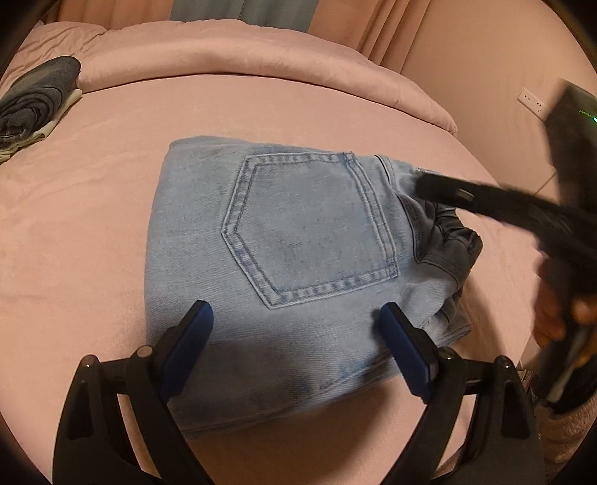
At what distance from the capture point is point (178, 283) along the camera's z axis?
0.11 m

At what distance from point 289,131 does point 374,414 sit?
0.28 metres

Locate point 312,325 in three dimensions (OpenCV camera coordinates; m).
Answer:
(0.007, 0.040, 0.109)

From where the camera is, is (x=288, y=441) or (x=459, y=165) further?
(x=459, y=165)

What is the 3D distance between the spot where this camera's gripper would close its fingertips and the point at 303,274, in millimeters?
22

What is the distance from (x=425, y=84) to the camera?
987mm

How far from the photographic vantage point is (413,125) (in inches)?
18.38

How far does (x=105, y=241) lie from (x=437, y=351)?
0.626 ft

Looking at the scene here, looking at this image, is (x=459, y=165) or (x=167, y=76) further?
(x=459, y=165)

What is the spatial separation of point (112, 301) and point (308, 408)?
0.12 m

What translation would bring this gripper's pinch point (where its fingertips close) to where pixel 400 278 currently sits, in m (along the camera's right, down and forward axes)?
(0.063, -0.014, 0.000)

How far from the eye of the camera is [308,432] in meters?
0.09

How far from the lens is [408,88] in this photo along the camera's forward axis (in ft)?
1.60

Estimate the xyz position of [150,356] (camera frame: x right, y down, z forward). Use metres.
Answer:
(-0.050, 0.038, 0.059)

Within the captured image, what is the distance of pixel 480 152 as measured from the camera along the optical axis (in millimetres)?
843

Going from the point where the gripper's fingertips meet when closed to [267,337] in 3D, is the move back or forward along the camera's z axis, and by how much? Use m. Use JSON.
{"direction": "back", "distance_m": 0.028}

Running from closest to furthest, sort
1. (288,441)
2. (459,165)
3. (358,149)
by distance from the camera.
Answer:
(288,441) < (358,149) < (459,165)

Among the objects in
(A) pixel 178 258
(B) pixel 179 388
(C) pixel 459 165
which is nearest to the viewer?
(B) pixel 179 388

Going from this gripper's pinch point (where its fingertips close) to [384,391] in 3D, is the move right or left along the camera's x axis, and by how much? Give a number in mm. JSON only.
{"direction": "right", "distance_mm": 53}

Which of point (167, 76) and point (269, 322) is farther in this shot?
point (167, 76)

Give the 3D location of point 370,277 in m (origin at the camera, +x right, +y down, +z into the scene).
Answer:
(0.042, 0.019, 0.128)

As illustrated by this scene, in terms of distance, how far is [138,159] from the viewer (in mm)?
161

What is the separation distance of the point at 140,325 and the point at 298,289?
9.0 centimetres

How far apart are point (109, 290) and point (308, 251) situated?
0.12m

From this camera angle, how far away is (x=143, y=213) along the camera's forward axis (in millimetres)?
135

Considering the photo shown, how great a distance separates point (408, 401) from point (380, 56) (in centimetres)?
158.8

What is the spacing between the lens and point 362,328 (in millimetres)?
112
